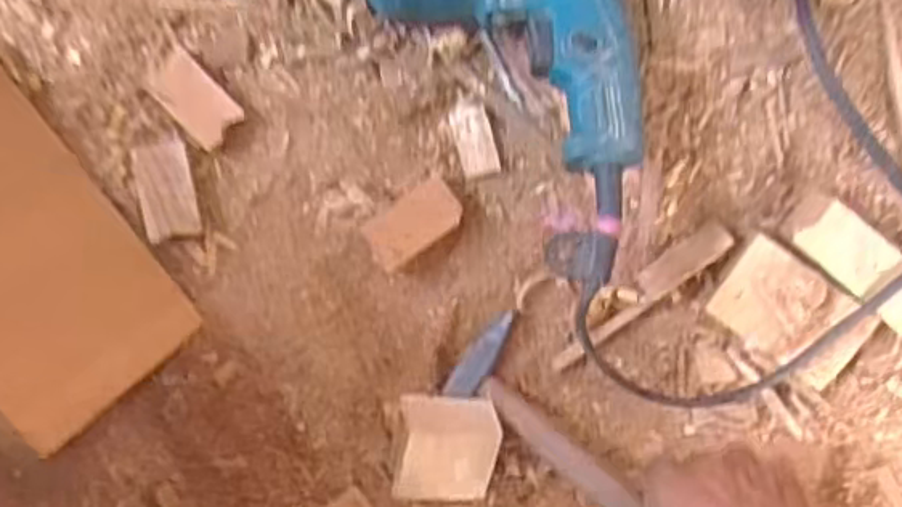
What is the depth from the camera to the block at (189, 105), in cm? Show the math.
Edge pixels: (154, 69), (223, 140)
True span parallel to the image plane ≈ 6.3 cm
Span in pixels = sqrt((223 - 154)^2 + (140 - 69)^2) = 99 px
Focal length ≈ 950 px
Distance from the camera = focal length * true span / span in pixels = 950 * 6.3 / 99 = 60.5 cm
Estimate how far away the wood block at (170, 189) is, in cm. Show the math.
Edge pixels: (162, 138), (183, 238)
True span parallel to the image plane ≈ 6.5 cm
Span in pixels = sqrt((183 - 162)^2 + (238 - 138)^2) = 102 px
Distance from the camera = focal length * true span / span in pixels = 950 * 6.5 / 102 = 60.5 cm
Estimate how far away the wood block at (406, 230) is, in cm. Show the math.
Edge pixels: (372, 257), (456, 195)
True span parallel to the image plane ≈ 6.7 cm
Span in pixels = sqrt((456 - 372)^2 + (257 - 195)^2) = 104 px
Distance from the camera = focal length * true span / span in pixels = 950 * 6.7 / 104 = 61.2 cm
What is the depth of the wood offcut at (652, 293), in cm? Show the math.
Edge pixels: (551, 366), (731, 233)
True span parallel to the image plane ≈ 14.7 cm
Span in pixels = sqrt((731 - 551)^2 + (366 - 233)^2) = 224 px
Distance from the camera = focal length * true span / span in pixels = 950 * 14.7 / 224 = 62.3 cm
